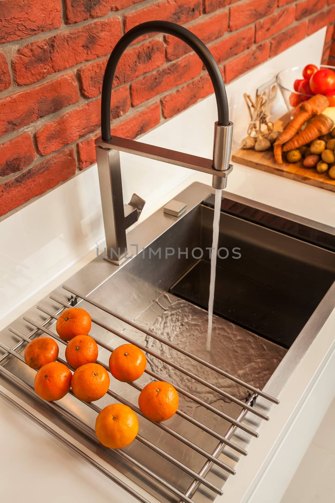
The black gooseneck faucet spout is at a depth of 1.12 m.
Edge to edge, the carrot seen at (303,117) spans 0.03 m.
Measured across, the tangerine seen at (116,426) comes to 0.06 m.
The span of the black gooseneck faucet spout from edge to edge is 0.22 m.
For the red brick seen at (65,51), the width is 0.06 m.
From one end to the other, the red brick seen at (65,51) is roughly 0.19 m.
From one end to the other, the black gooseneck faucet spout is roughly 0.39 m.
